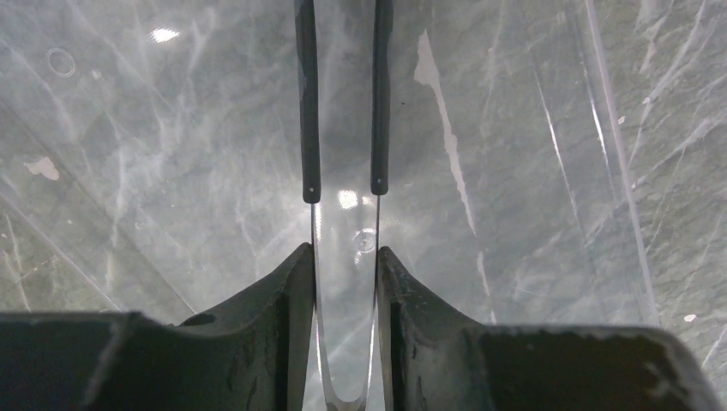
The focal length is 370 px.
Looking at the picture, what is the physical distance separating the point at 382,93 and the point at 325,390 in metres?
0.18

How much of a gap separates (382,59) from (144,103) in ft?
0.34

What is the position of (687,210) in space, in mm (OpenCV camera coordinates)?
(173, 1, 194)

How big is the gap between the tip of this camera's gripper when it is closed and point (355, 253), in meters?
0.04

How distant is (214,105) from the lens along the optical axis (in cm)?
15.9

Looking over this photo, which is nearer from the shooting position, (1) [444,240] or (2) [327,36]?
(2) [327,36]

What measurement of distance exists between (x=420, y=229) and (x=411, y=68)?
0.08 m

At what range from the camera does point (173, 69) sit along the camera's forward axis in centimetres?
15.2

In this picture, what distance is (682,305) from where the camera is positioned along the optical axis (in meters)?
0.22

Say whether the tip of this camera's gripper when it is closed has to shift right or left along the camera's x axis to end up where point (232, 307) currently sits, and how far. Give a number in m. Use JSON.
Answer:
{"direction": "left", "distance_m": 0.023}

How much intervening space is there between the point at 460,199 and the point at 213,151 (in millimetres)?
120

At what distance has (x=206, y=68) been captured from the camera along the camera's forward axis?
15.3 cm

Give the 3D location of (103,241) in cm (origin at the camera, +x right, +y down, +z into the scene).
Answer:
(-13.0, 1.7, 18.3)

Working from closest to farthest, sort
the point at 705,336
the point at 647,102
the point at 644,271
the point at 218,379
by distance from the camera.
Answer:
the point at 218,379 → the point at 647,102 → the point at 644,271 → the point at 705,336

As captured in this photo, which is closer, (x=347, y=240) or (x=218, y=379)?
(x=218, y=379)

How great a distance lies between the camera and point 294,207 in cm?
18.1

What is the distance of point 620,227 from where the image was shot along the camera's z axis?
7.73 inches

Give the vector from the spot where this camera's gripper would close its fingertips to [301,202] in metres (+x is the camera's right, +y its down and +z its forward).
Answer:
(-0.024, -0.020, 0.031)

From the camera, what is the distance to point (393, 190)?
0.591 feet

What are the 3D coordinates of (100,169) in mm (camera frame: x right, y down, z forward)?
(-120, -17, 168)

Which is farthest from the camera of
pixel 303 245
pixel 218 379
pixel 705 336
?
pixel 705 336

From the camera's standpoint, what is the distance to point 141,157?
0.548 ft

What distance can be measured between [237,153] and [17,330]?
141 mm

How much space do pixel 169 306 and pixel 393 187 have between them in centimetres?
13.9

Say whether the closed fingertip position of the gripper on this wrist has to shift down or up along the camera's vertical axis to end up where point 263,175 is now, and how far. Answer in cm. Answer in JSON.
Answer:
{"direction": "up", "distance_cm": 3.2}

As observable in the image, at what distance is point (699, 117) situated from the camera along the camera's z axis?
17.3cm

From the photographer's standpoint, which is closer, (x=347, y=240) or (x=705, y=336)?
(x=347, y=240)
